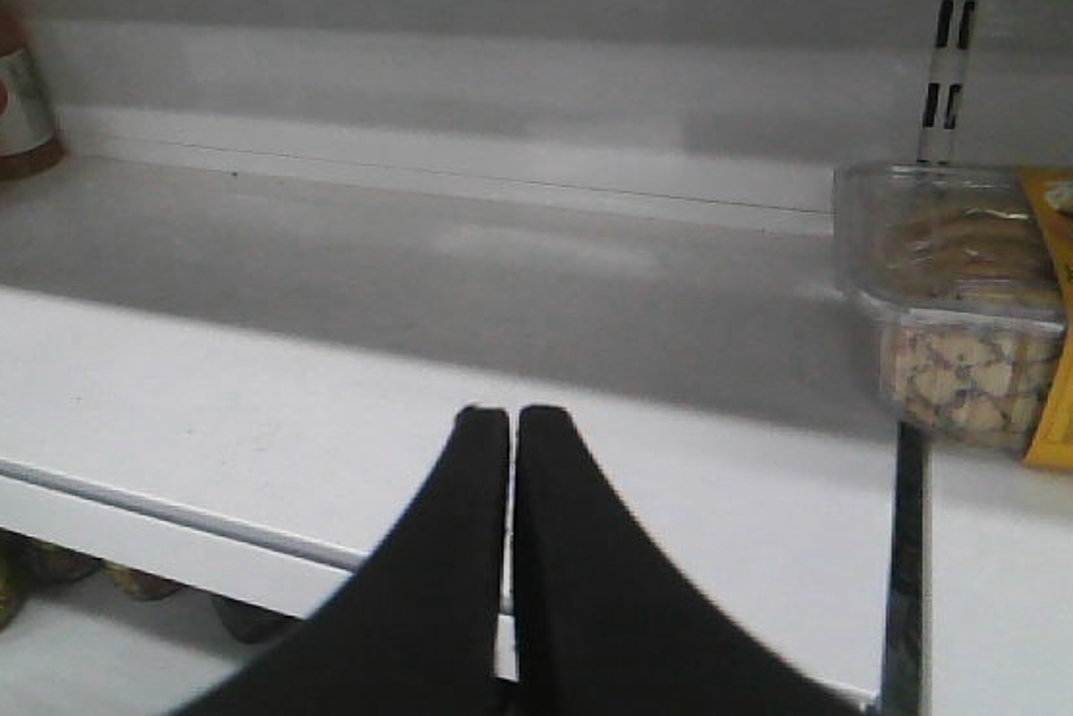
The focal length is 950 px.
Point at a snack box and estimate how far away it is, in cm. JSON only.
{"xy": [981, 315], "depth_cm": 39.4}
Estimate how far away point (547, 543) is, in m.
0.085
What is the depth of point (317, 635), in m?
0.069
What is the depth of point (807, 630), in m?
0.370
